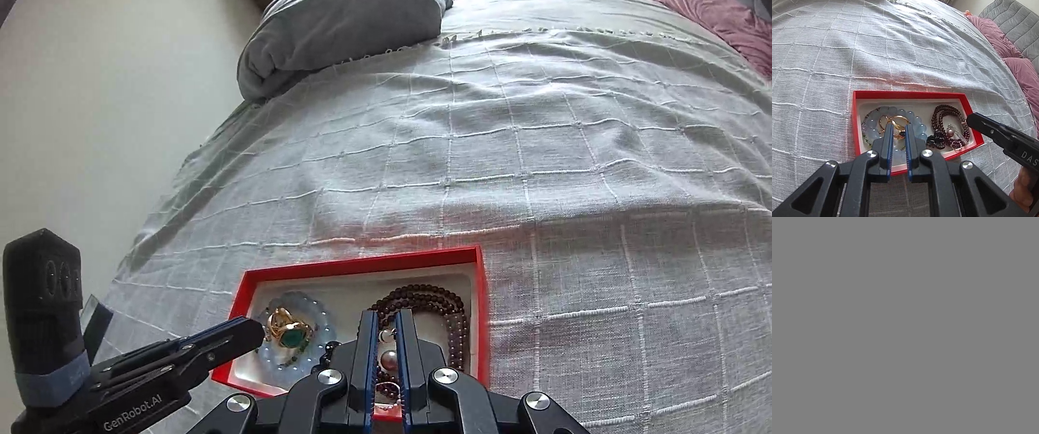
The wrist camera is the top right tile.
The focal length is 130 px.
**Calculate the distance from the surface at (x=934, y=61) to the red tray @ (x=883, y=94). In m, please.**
Roughly 0.219 m.

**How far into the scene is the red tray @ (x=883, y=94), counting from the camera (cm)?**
I'd say 15.2 cm.

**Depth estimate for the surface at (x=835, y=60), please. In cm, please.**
I'd say 20.6 cm.

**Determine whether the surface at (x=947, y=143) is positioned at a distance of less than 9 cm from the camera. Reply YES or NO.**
NO.

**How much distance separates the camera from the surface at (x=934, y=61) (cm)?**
Somewhere near 31.8 cm.

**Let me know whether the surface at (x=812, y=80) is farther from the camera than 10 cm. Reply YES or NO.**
YES.

